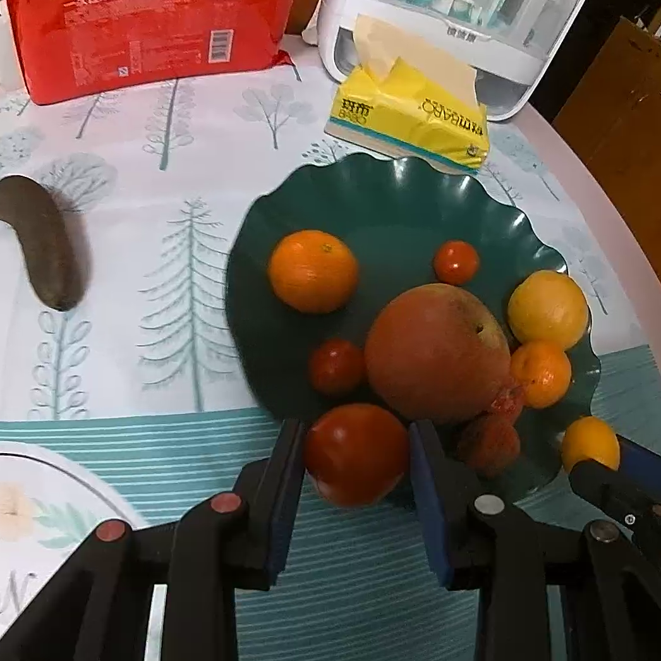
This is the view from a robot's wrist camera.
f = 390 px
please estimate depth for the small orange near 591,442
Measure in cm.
approximately 15.1 centimeters
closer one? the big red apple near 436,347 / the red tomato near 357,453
the red tomato
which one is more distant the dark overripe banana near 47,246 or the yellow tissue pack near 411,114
the yellow tissue pack
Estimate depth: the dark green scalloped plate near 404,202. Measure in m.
approximately 0.265 meters
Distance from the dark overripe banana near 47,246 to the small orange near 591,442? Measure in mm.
approximately 297 millimeters
